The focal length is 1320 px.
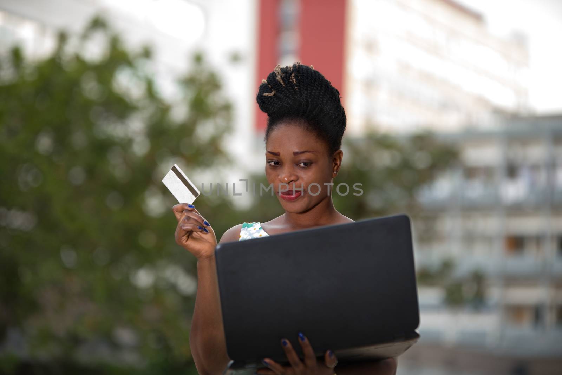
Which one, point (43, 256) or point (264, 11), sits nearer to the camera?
point (43, 256)

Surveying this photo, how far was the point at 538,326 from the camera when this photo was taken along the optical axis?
158 ft

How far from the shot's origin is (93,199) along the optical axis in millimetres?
18906

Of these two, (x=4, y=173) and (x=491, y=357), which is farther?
(x=491, y=357)

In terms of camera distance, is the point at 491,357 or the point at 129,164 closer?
the point at 129,164

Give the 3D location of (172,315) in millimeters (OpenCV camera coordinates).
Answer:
(-1606, 1886, 19516)

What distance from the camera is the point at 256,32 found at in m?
64.5

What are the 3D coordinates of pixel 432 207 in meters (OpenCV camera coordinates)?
(5.80, 0.76, 50.47)

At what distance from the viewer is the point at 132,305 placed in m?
19.0

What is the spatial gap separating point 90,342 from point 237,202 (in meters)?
3.80

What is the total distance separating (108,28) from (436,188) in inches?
1190

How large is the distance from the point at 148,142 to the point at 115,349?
5.03 m

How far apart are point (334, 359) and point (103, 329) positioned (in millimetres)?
16514

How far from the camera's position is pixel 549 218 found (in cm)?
4744

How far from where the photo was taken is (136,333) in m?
20.4

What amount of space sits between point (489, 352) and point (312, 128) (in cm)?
4590

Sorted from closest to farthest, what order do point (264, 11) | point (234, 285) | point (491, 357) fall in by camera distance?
1. point (234, 285)
2. point (491, 357)
3. point (264, 11)

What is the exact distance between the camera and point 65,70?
734 inches

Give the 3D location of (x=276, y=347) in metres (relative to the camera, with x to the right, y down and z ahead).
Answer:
(-0.01, 0.32, 2.68)

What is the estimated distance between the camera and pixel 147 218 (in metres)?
19.2

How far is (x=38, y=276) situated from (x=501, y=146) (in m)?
32.8

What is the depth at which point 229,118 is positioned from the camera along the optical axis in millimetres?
20781

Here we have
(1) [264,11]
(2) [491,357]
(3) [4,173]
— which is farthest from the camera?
(1) [264,11]
